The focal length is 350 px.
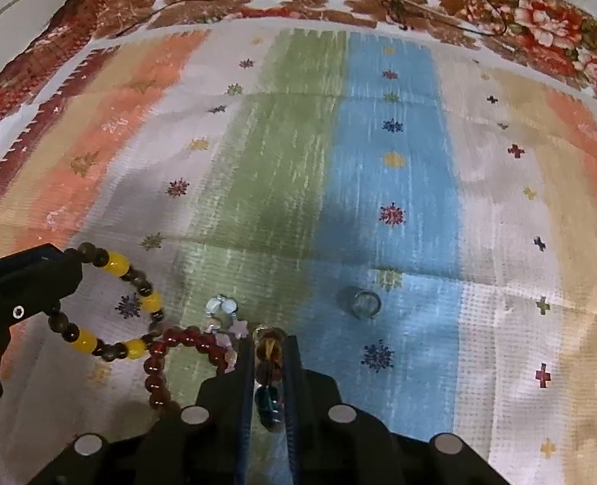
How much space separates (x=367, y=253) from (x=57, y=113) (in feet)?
1.582

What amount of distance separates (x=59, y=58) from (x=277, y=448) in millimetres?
777

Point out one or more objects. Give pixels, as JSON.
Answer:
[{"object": "metal ring", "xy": [365, 303]}, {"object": "clear charm", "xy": [226, 307]}, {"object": "multicoloured glass-bead bracelet", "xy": [268, 380]}, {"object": "dark red bracelet", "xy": [181, 358]}]

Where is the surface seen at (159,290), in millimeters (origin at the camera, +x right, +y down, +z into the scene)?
(-106, 36, 246)

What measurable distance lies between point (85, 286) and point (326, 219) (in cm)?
20.9

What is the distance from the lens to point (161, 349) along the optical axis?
220 millimetres

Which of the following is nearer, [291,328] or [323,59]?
[291,328]

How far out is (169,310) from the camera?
23.8cm

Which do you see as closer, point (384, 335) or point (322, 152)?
point (384, 335)

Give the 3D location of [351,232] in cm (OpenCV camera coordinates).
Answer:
(4.2, -0.8, 26.9)

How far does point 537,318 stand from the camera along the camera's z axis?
224 millimetres

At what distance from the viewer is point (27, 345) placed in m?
0.213

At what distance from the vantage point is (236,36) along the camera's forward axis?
1.512 feet

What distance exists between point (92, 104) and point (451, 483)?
1.741 feet

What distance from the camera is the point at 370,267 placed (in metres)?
0.252

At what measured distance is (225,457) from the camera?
6.4 cm

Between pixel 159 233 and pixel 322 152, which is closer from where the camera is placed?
pixel 159 233

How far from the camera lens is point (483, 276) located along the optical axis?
0.244 meters
